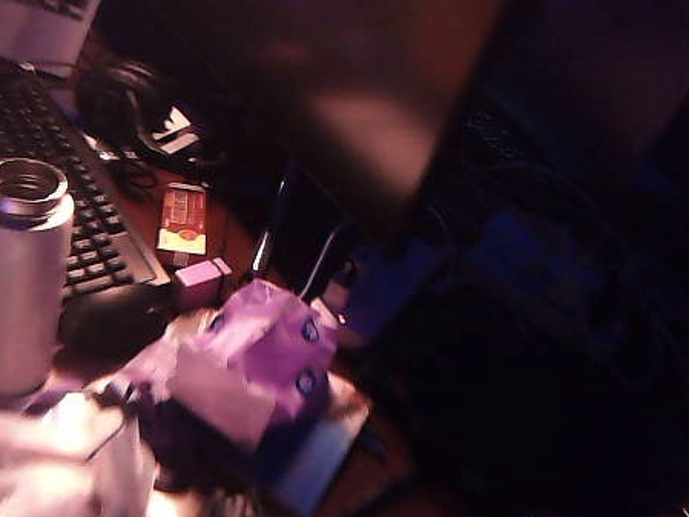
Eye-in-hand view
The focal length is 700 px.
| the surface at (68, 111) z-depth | 90.8 centimetres. |
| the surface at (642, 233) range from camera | 90.3 centimetres. |
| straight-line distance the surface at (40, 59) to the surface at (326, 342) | 66.6 centimetres. |
